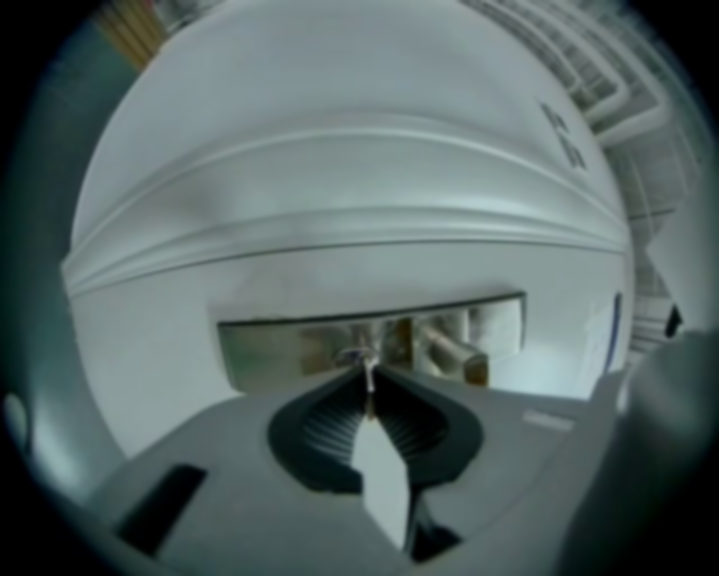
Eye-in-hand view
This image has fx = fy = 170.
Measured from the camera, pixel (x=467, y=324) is 0.134 metres away.
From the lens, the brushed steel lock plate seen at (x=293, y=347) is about 0.117 metres away.
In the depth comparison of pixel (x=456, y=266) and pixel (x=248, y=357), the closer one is pixel (x=248, y=357).
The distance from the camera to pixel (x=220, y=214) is 0.102 metres.
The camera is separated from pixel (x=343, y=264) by 0.128 metres.
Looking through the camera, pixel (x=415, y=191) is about 0.122 metres away.
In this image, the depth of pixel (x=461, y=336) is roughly 0.133 metres.
